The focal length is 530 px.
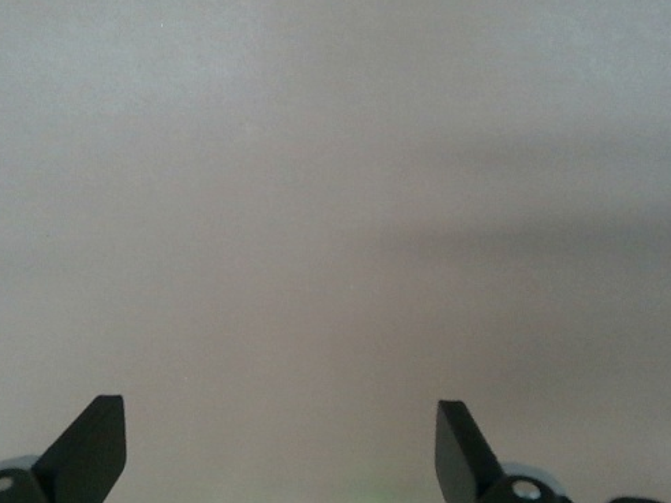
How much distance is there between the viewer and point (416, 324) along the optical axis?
62.3cm

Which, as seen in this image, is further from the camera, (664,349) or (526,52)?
(664,349)

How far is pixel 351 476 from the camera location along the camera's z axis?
2.228 ft

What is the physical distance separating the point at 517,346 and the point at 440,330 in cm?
9.2

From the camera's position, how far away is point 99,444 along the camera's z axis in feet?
0.43

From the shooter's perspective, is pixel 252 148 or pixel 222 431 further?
pixel 222 431

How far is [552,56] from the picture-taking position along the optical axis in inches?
21.36

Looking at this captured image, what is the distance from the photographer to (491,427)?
0.66 m

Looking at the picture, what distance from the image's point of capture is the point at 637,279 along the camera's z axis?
1.999ft

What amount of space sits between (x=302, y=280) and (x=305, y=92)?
20.9 centimetres

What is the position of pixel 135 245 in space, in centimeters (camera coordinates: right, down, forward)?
(-22.8, -0.7, 59.4)

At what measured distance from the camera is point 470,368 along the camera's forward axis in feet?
2.09

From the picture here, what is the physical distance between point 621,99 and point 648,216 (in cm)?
13.3

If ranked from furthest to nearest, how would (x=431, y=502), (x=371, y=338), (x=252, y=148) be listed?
(x=431, y=502) → (x=371, y=338) → (x=252, y=148)

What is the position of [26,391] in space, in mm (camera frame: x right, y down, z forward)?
(-383, 174, 645)

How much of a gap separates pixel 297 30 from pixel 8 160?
349 mm

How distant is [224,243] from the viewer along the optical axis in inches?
23.42

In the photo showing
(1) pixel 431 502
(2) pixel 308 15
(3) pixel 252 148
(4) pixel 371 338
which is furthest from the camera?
(1) pixel 431 502

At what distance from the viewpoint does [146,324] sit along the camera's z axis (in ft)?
2.04

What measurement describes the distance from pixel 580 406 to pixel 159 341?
510mm

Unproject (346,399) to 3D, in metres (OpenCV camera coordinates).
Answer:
(0.013, 0.179, 0.649)

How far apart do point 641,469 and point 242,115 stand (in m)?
0.64

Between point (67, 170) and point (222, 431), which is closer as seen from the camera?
point (67, 170)
